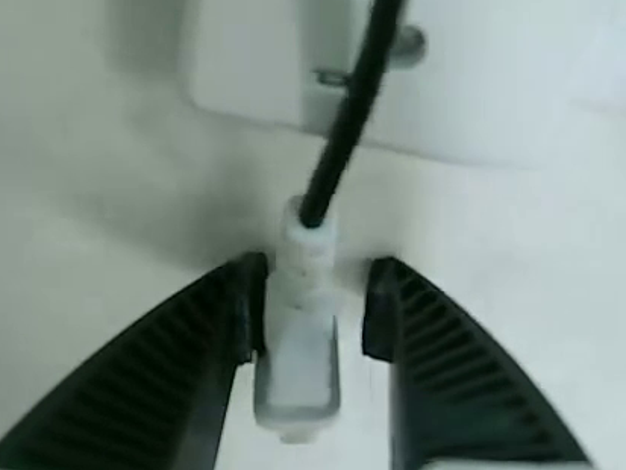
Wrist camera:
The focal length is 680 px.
viewer distance to the outlet socket at pixel x=420, y=29: 7.5cm.
sensor-to-surface at x=558, y=20 distance: 7.4cm.
the surface at x=394, y=278–the outlet socket at pixel x=420, y=29 distance: 5.0cm.
